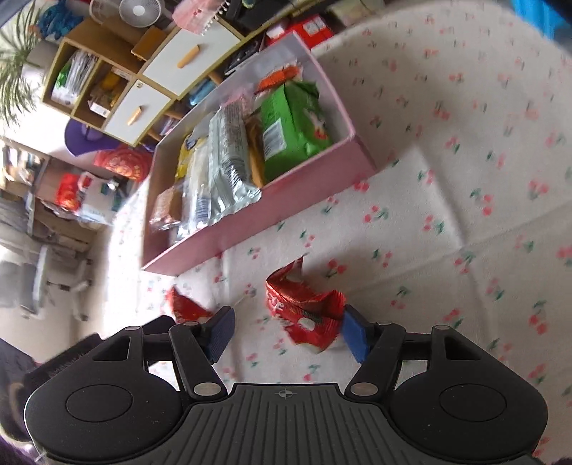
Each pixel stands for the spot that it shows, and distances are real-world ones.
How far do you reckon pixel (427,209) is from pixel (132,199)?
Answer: 530 mm
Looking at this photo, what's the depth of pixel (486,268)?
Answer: 120 mm
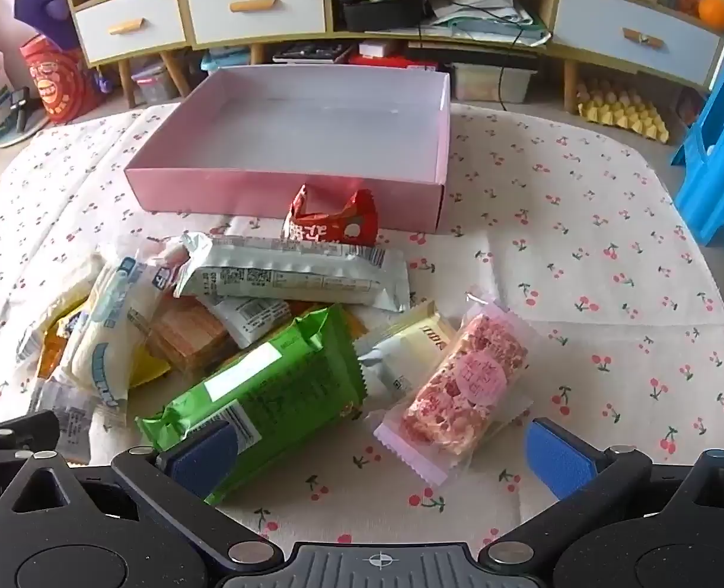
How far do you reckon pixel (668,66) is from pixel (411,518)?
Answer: 1221 mm
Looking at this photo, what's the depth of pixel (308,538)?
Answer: 189 mm
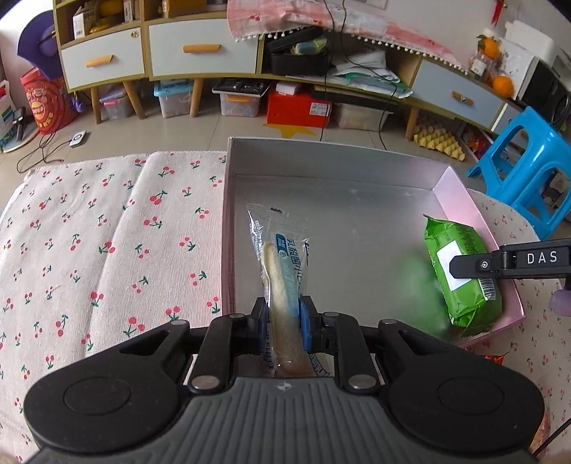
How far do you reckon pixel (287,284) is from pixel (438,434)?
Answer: 114 mm
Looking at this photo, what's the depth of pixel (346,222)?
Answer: 239 mm
